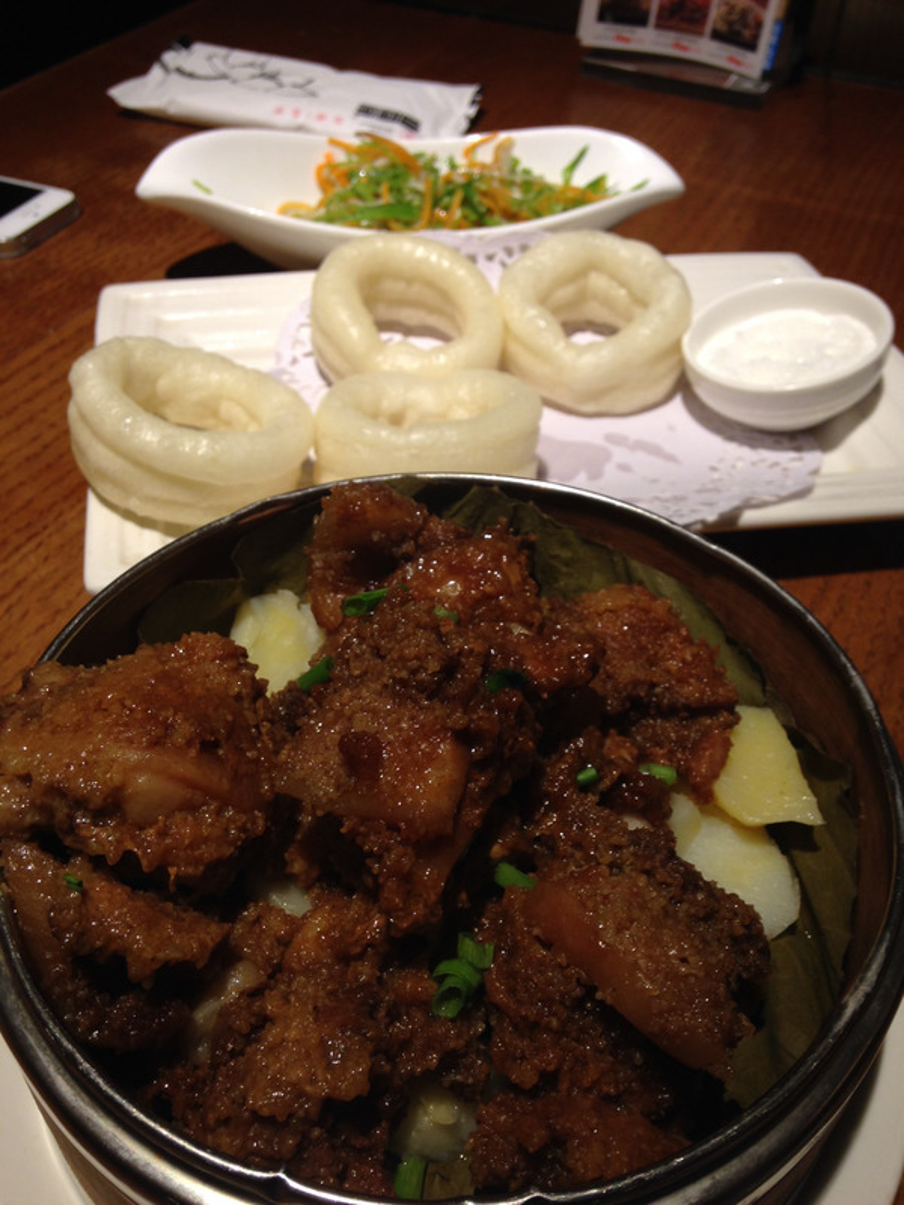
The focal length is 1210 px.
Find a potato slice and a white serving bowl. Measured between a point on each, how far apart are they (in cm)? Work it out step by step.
Potato slice: pixel (739, 862), depth: about 26.4 cm
White serving bowl: pixel (294, 157), depth: about 53.9 cm
Offset in the image plane: about 28.7 cm
Depth offset = 53.9 - 26.4 = 27.5 cm
Total distance = sqrt(offset in the image plane^2 + depth offset^2) = sqrt(28.7^2 + 27.5^2) = 39.7 cm
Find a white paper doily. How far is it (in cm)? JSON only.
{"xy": [630, 445], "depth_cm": 40.6}
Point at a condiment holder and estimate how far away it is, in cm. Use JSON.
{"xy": [788, 351], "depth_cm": 42.1}
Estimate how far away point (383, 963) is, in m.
0.24
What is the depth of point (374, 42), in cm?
68.1
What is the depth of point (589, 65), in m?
0.66
